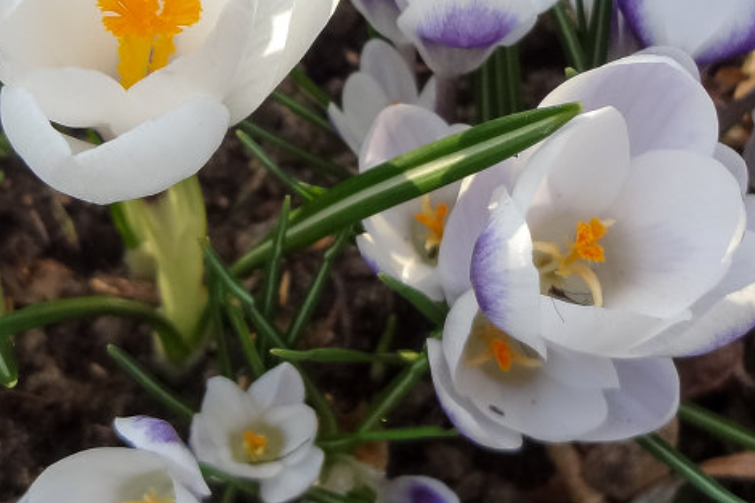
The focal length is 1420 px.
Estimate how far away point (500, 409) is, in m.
0.176
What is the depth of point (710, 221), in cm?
15.7
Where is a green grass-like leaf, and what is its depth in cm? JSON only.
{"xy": [409, 177], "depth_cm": 16.8}
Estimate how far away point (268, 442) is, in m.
0.199
